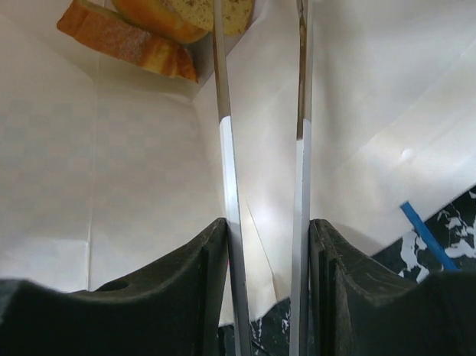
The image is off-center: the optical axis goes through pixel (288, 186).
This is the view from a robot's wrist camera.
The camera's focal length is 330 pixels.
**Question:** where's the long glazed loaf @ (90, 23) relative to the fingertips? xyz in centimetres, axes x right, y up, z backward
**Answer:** (-13.3, 13.4, -8.5)

